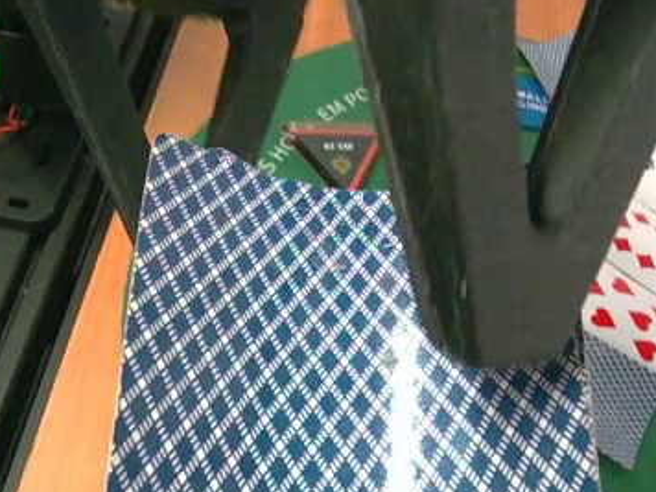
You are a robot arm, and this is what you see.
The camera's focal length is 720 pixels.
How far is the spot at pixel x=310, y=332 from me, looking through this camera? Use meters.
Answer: About 0.085 meters from the camera.
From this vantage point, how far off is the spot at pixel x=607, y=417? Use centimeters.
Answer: It's roughly 37.5 centimeters from the lens.
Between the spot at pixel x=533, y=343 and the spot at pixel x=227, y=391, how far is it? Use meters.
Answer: About 0.034 meters.
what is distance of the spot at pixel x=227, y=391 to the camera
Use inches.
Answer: Depth: 3.2 inches.
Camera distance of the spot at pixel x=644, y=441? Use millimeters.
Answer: Approximately 374 millimeters.
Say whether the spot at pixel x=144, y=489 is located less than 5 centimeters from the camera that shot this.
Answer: nope
